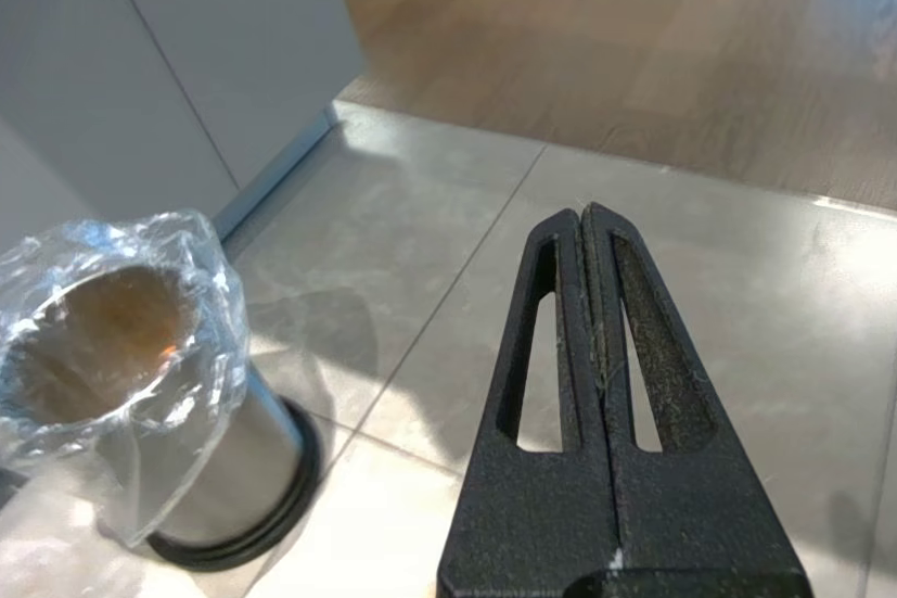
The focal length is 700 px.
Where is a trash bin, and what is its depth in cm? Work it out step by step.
Position in the image: (52, 363)
Edge pixels: (38, 237), (208, 569)
Apparent size = sqrt((208 - 38)^2 + (569 - 237)^2) = 373 px
Real size ≈ 39.4 cm
Distance = focal length * real size / apparent size = 700 * 39.4 / 373 = 73.9 cm
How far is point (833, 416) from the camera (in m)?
0.800
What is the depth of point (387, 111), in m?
1.285
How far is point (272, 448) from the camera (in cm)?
75.8
